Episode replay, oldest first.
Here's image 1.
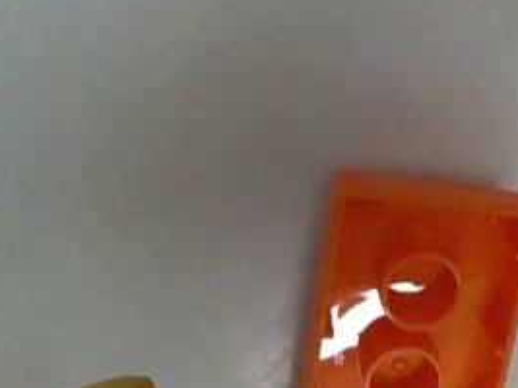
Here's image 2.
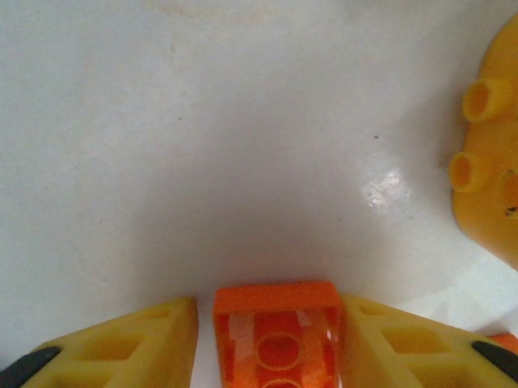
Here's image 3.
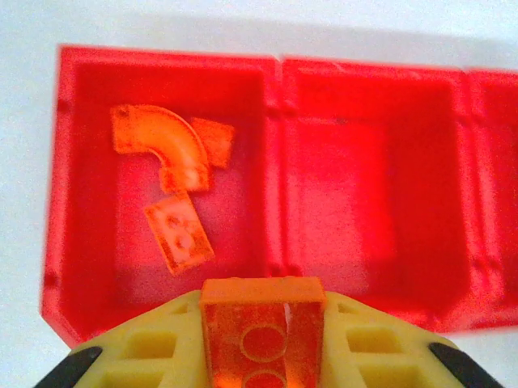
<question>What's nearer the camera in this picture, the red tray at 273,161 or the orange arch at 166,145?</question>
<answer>The red tray.</answer>
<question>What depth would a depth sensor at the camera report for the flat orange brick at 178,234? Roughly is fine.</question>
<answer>Approx. 0.22 meters.</answer>
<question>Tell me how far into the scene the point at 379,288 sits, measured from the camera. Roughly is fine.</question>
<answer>Approx. 0.25 meters.</answer>
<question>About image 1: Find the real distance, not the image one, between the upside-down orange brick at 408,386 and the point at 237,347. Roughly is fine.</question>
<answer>Approx. 0.03 meters.</answer>
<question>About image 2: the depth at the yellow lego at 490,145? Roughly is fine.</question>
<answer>Approx. 0.07 meters.</answer>
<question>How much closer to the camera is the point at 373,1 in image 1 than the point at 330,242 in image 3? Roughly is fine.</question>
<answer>0.14 meters.</answer>
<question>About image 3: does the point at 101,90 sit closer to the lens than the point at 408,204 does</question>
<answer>Yes.</answer>
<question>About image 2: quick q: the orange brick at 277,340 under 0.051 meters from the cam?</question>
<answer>No.</answer>
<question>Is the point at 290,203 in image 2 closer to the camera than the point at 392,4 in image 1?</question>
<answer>Yes.</answer>
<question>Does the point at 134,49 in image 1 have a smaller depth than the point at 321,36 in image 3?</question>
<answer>Yes.</answer>
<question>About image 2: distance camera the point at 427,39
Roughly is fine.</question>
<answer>Approx. 0.07 meters.</answer>
